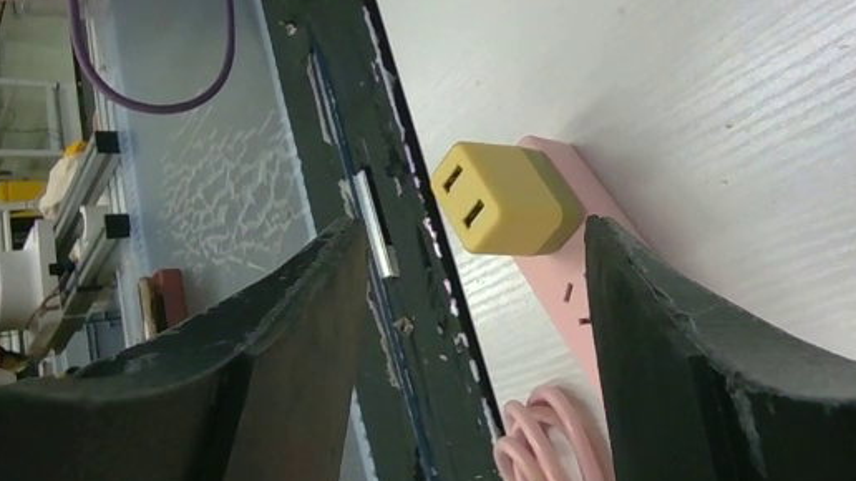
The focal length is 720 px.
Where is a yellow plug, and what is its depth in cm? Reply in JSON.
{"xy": [506, 199], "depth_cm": 25.6}
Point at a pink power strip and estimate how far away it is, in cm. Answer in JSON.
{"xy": [554, 271], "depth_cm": 28.7}
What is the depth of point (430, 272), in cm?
39.6
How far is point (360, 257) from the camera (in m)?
0.14
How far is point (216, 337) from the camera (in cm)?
8.5
